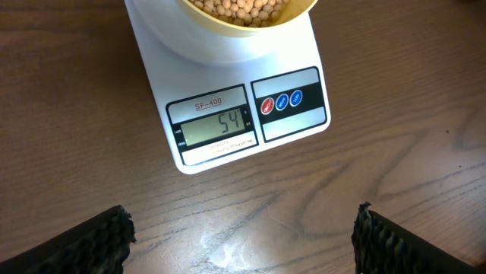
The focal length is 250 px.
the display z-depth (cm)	20.8
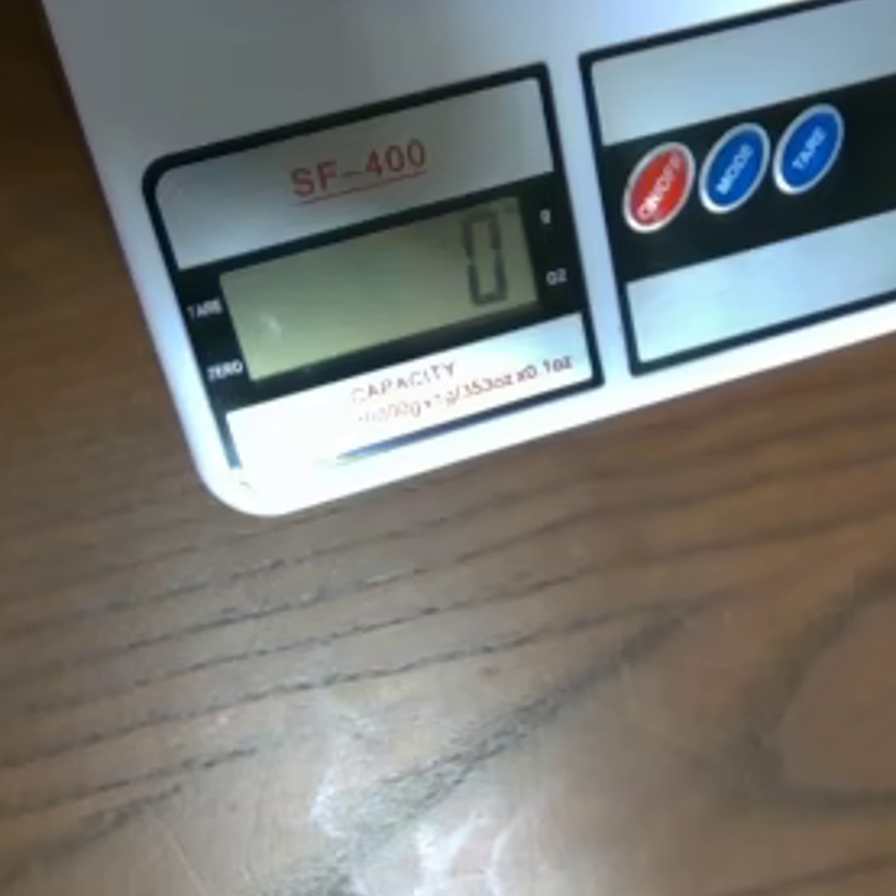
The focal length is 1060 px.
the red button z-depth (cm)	18.1
